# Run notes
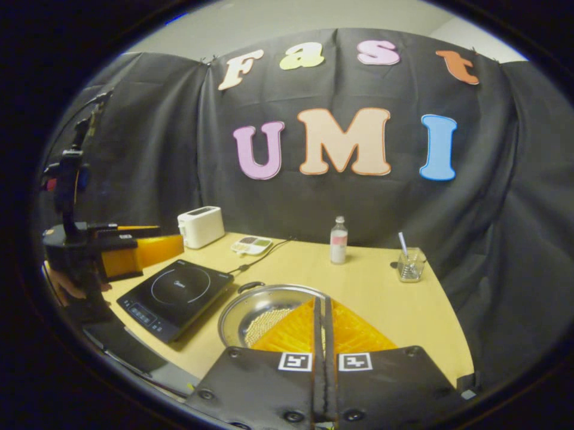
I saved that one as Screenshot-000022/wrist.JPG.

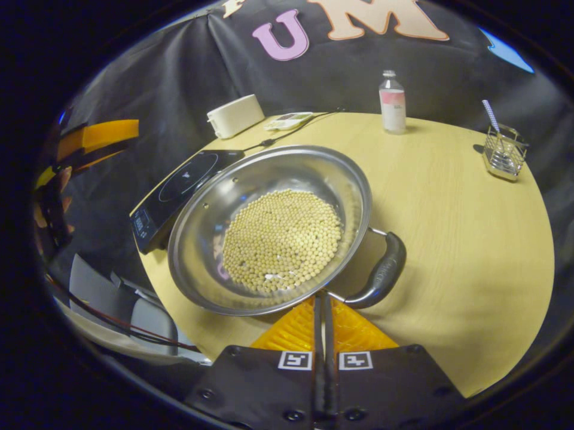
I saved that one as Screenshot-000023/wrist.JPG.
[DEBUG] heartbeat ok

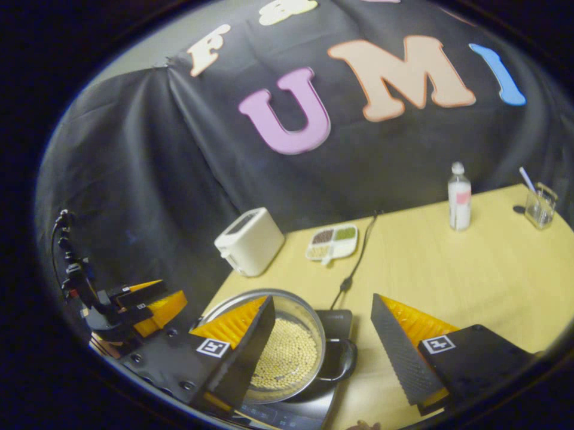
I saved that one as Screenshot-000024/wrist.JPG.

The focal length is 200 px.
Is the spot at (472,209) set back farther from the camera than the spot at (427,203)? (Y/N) N
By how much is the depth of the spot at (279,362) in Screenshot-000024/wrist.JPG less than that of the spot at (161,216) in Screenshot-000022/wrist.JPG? 25.2 inches
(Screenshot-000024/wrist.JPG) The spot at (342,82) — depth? approximately 16.2 inches
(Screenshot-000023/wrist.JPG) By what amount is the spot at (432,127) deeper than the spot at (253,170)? approximately 2.2 inches
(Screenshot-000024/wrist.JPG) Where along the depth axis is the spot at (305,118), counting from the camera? approximately 20.5 inches
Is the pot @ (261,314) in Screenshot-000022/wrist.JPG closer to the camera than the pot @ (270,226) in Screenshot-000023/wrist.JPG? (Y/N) N
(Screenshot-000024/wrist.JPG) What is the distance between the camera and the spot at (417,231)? approximately 16.8 inches
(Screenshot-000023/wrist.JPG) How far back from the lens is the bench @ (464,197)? approximately 8.1 inches
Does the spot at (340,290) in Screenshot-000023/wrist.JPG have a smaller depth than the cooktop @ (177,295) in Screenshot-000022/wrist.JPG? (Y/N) Y
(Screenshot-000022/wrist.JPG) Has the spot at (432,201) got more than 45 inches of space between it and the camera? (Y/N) N
